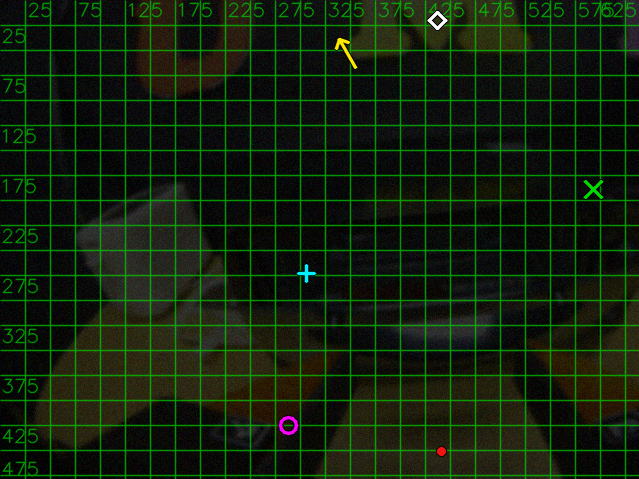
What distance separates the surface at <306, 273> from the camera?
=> 33.2 centimeters
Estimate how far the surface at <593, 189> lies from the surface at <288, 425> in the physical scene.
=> 22.9 centimeters
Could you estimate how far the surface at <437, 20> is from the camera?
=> 40.1 centimeters
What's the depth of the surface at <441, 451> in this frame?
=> 20.6 centimeters
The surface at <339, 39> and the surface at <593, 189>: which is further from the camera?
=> The surface at <339, 39>
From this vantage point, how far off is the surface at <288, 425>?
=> 9.0 centimeters
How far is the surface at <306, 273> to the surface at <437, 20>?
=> 46.9 centimeters
